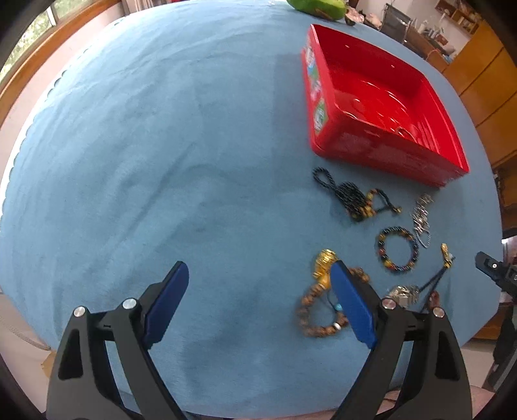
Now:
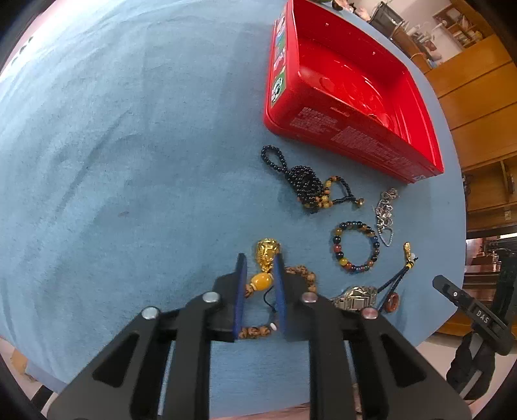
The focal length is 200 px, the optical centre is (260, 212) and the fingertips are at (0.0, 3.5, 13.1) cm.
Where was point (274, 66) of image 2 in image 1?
[312, 96]
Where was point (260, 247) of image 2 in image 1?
[318, 253]
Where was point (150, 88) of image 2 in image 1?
[209, 122]
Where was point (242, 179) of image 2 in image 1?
[299, 197]
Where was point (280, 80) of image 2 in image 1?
[321, 111]
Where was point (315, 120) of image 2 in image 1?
[353, 143]
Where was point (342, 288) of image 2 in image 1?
[388, 288]
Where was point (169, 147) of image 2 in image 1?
[236, 174]
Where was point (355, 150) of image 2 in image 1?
[389, 163]
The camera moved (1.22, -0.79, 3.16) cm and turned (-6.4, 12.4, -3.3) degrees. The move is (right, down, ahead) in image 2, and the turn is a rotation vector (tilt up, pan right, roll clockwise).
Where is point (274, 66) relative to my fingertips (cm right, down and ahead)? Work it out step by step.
In image 1: (312, 96)
Lens distortion: too large to triangulate
Estimated depth ≈ 16.2 cm
Right of the camera ≈ 1.5 cm
Down from the camera ≈ -14.9 cm
Offset = (right, down, depth) − fingertips = (1.5, -14.9, 16.2) − (0.0, 3.5, 13.1) = (1.5, -18.4, 3.1) cm
Between the fingers? no
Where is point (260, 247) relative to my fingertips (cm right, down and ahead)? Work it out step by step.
In image 1: (318, 253)
Lens distortion: too large to triangulate
Estimated depth ≈ 15.2 cm
Right of the camera = (x − centre x) × depth ÷ focal length = (260 − 260) × 15.2 ÷ 200 = 0.0 cm
Down from the camera = (y − centre y) × depth ÷ focal length = (247 − 212) × 15.2 ÷ 200 = 2.7 cm
Offset = (right, down, depth) − fingertips = (0.0, 2.7, 15.2) − (0.0, 3.5, 13.1) = (0.0, -0.8, 2.1) cm
Between the fingers? no
